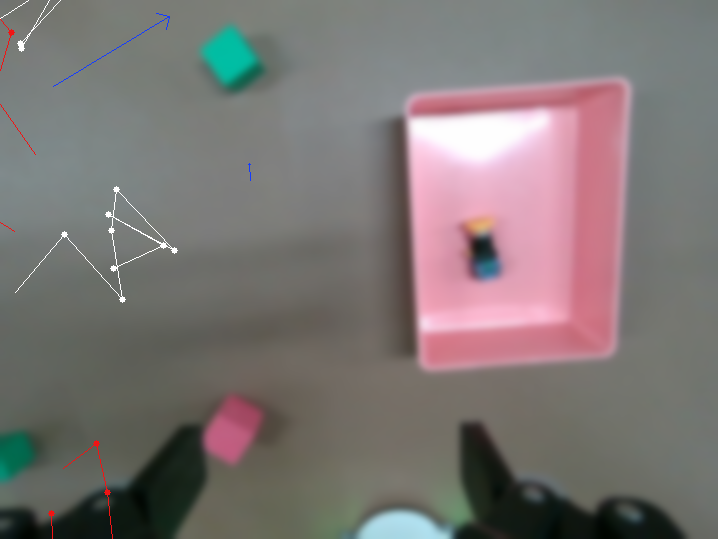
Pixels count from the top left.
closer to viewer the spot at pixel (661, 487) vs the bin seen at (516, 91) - the bin seen at (516, 91)
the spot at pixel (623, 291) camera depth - 61.2 centimetres
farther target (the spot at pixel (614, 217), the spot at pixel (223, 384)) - the spot at pixel (223, 384)
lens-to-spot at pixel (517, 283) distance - 61.1 centimetres
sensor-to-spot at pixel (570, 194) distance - 57.9 centimetres
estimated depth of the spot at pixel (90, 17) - 53.2 centimetres
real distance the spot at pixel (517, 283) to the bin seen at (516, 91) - 26.1 centimetres
